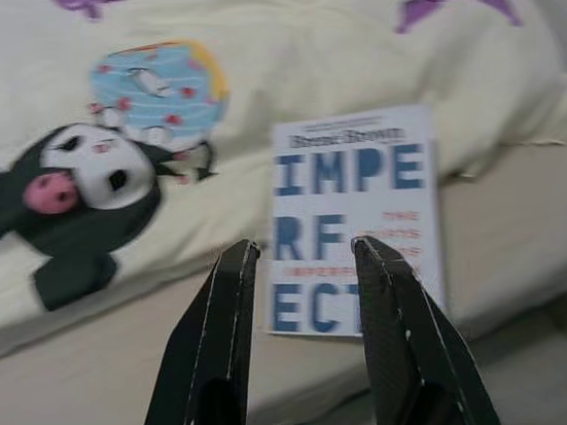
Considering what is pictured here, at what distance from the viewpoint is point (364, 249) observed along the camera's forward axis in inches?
4.21

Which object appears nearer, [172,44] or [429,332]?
[429,332]

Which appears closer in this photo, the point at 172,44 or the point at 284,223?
the point at 284,223

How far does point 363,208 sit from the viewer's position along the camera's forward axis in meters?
0.359

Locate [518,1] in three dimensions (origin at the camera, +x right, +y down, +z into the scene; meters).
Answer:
(0.248, -0.223, 0.440)

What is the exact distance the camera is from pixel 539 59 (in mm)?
423

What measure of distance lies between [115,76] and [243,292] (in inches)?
15.29

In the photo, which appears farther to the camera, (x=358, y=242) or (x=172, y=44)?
(x=172, y=44)

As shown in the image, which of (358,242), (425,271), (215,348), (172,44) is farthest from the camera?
(172,44)

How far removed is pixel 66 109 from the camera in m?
0.390

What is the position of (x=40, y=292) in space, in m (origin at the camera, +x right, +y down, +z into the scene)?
(-0.195, 0.064, 0.332)

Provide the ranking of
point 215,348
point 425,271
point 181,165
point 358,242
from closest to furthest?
1. point 215,348
2. point 358,242
3. point 425,271
4. point 181,165

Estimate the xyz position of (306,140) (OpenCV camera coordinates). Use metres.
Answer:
(0.021, -0.068, 0.388)

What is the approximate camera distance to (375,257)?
0.314 ft

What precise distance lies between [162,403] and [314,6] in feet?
1.500

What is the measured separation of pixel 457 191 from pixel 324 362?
0.212 metres

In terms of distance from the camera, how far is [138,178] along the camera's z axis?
1.208 feet

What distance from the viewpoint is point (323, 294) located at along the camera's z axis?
0.347 metres

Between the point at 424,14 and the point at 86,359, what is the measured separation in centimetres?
45.1

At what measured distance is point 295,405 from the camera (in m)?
0.373

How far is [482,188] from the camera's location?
423 millimetres

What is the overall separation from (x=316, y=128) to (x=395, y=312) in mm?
325

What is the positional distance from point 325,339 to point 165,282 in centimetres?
14.7
